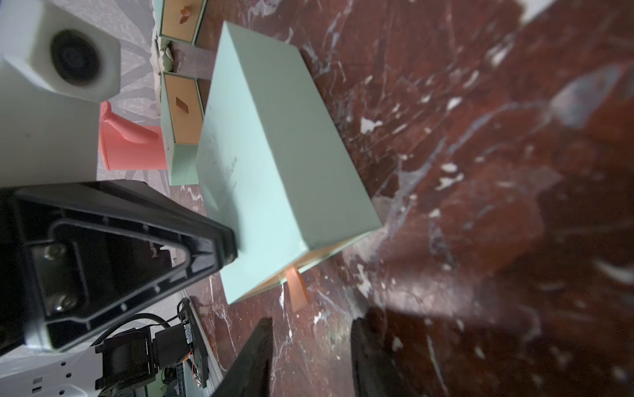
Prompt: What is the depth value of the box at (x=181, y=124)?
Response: Around 24.0 cm

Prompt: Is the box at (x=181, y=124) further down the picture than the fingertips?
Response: No

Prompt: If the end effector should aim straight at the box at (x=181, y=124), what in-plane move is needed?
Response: Left by 14.0 cm, up by 4.8 cm

